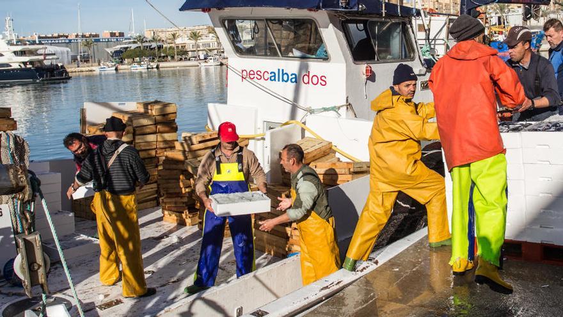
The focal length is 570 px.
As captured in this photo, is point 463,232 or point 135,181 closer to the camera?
point 463,232

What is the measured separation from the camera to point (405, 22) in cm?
977

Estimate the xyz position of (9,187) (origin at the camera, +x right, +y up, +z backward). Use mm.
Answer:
(-1623, -172, -3434)

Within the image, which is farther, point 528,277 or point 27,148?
point 27,148

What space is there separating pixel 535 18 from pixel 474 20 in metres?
8.10

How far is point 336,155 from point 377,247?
2060 mm

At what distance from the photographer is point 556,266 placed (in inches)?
181

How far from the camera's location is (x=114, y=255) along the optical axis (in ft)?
21.2

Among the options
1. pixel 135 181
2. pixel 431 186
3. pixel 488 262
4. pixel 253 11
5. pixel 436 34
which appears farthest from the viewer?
pixel 436 34

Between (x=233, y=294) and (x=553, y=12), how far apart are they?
44.9 ft

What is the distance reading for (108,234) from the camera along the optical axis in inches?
250

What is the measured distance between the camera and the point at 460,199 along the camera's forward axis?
4.23m

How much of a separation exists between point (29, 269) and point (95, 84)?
220 ft

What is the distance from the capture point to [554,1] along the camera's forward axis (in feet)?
37.2

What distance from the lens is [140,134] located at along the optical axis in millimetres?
9117

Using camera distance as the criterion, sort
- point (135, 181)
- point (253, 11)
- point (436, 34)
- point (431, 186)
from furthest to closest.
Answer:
point (436, 34), point (253, 11), point (135, 181), point (431, 186)

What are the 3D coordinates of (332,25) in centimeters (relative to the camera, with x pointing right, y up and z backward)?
(74, 194, -840)

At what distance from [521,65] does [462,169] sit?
8.89 feet

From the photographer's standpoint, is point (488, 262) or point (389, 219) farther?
point (389, 219)

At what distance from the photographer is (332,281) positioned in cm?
461

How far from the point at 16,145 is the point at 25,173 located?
3.42 m

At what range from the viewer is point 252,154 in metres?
6.31

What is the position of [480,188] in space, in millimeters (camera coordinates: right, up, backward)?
(1389, -210, -4004)
